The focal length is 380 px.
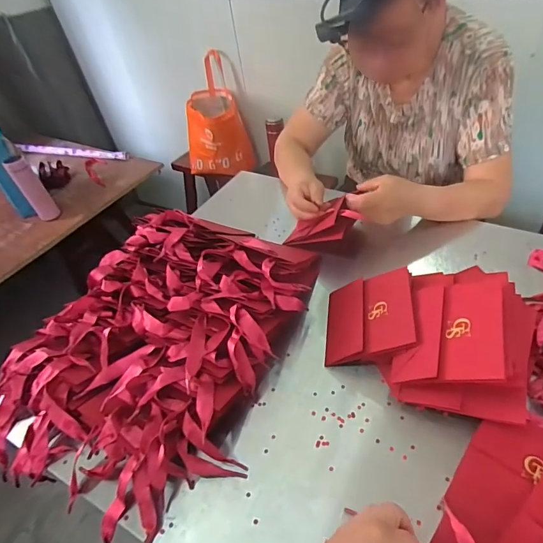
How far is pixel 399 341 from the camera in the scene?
493 mm

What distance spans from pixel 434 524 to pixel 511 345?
21.7cm

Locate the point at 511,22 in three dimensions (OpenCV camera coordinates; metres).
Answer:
(0.641, -0.662, 0.976)

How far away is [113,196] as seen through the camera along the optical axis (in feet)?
4.93

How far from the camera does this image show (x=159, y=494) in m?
0.45

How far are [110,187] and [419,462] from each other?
4.828ft

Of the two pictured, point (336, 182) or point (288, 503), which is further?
point (336, 182)

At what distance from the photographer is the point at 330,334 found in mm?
582

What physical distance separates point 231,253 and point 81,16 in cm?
174.5

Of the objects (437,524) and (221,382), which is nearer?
(437,524)

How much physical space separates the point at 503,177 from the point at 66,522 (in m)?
1.57

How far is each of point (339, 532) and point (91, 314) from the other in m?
0.45

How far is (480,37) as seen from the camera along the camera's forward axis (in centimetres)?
71.8

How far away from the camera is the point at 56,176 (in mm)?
1620

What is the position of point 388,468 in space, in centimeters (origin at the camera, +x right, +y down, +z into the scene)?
(14.1, 23.6, 44.1)

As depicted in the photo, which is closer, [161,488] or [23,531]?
[161,488]

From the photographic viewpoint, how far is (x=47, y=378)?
1.729ft

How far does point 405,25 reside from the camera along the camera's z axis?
643mm

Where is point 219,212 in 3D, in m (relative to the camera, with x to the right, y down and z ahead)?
(-0.119, -0.136, 0.912)

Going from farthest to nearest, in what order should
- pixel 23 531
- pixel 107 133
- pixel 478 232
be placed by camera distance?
pixel 107 133
pixel 23 531
pixel 478 232

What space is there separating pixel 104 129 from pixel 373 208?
6.541 feet

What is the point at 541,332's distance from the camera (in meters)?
0.49

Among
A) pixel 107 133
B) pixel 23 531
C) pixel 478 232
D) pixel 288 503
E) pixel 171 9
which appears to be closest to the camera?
pixel 288 503
